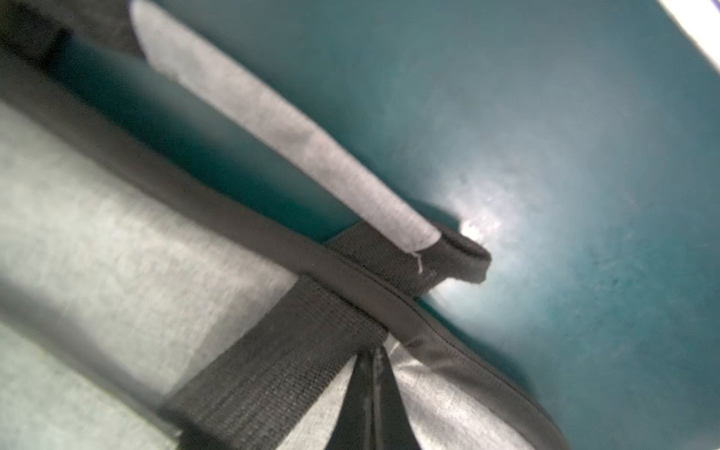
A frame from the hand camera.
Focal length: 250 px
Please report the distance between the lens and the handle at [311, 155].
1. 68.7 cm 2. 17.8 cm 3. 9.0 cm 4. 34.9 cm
3
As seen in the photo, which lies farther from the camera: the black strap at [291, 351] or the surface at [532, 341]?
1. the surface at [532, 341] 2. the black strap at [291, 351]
1
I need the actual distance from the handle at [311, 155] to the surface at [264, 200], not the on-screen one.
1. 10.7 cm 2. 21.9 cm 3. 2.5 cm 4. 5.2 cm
3
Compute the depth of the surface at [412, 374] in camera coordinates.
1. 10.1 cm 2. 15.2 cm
1
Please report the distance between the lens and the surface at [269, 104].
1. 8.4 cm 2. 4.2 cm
1
